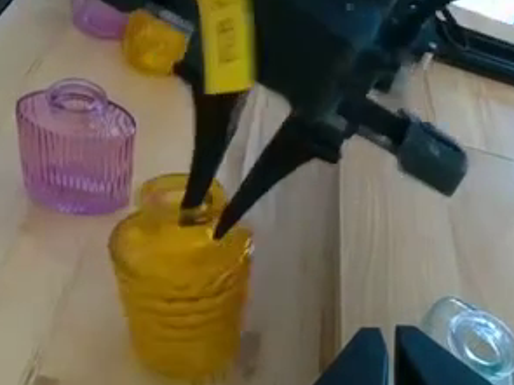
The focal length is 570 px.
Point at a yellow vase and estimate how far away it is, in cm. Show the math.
Position in the image: (180, 291)
Edges: (117, 278), (248, 278)
Span in pixels = 248 - 117 = 131 px
Actual span ≈ 6.4 cm
Depth = focal length · actual span / span in pixels = 570 · 6.4 / 131 = 27.8 cm
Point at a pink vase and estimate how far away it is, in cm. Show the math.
Position in the image: (75, 150)
Edges: (76, 81), (76, 213)
Span in pixels = 213 - 81 = 132 px
Actual span ≈ 8.6 cm
Depth = focal length · actual span / span in pixels = 570 · 8.6 / 132 = 37.1 cm
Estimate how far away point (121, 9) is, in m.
0.227
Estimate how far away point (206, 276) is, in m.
0.273
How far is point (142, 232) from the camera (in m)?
0.267
